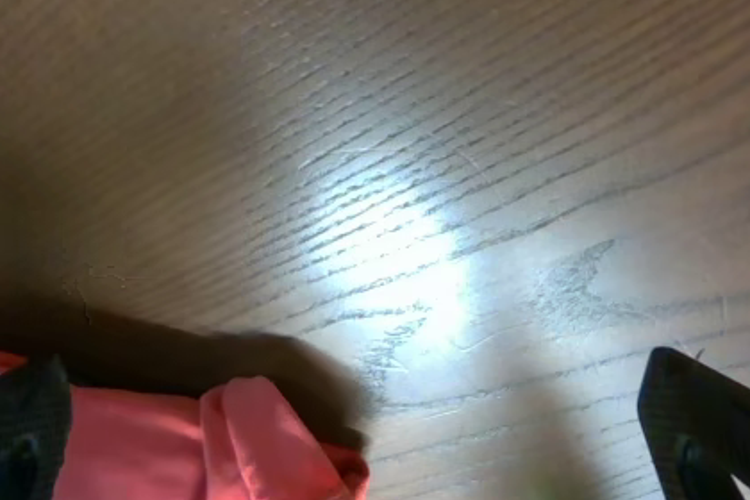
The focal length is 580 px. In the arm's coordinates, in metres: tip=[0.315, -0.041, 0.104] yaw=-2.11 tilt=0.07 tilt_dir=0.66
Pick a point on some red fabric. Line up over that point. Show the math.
Red fabric: pixel (218, 450)
Going straight down, the gripper lands at: (373, 154)
Error right in the picture ≈ -0.057 m
Error up in the picture ≈ -0.112 m
Picture right, in the arm's axes = (cos(yaw), sin(yaw)) = (cos(-2.11), sin(-2.11)) = (-0.513, -0.858)
Picture up, in the arm's axes = (-sin(yaw), cos(yaw)) = (0.858, -0.513)
Move = error right * picture right + error up * picture up = -0.057 * (-0.513, -0.858) + (-0.112) * (0.858, -0.513) = (-0.067, 0.106) m
Goal = tip + move = (0.315, -0.041) + (-0.067, 0.106) = (0.248, 0.065) m
Length of the move = sqrt((-0.067)^2 + 0.106^2) = 0.125 m
Lined up already (within 0.02 m)? 0.125 >= 0.02, so no
